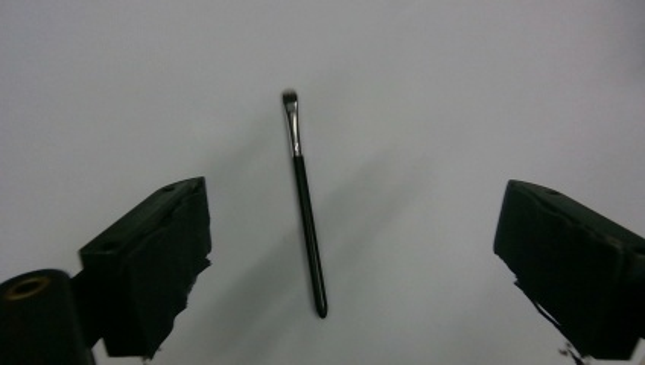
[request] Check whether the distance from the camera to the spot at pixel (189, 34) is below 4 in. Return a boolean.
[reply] false
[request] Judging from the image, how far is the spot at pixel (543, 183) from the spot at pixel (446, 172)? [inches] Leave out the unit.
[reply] 2.8
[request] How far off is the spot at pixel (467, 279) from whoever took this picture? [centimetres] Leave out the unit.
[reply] 21.0
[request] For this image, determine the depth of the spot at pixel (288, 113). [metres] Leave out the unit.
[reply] 0.234
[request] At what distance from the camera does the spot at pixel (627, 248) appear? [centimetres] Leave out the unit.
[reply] 5.9
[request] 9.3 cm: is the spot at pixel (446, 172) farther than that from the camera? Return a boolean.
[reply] true
